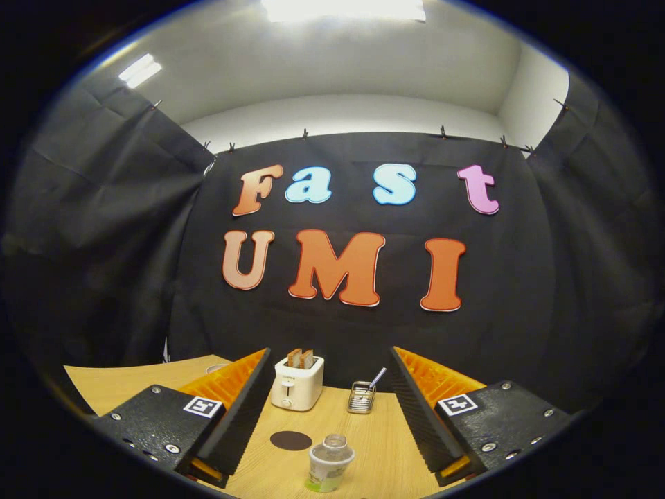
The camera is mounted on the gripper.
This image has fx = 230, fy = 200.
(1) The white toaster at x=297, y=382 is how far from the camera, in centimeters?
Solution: 51.1
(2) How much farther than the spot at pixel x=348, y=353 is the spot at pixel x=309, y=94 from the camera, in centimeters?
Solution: 139.9
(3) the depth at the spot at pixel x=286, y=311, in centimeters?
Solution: 87.0
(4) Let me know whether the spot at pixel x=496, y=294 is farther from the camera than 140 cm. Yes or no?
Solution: no
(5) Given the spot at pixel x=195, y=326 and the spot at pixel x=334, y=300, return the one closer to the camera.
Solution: spot at pixel x=334, y=300
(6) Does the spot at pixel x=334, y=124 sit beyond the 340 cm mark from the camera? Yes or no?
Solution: no
